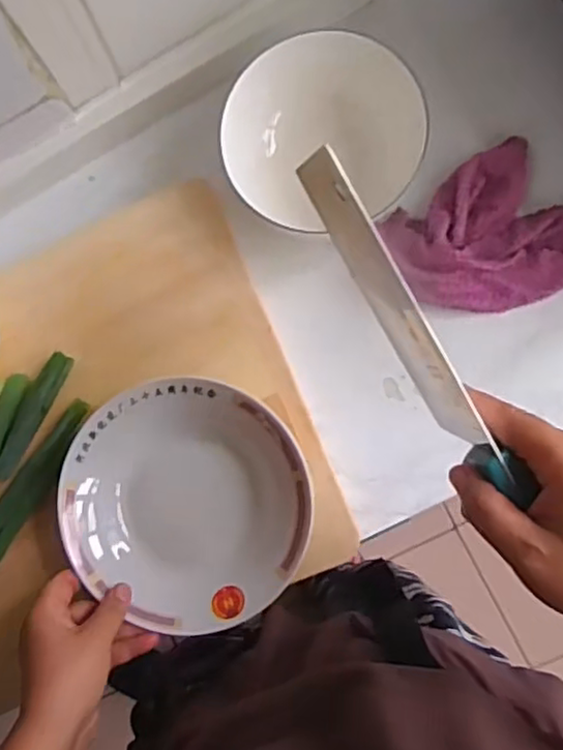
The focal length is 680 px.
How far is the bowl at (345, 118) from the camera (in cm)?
55.1
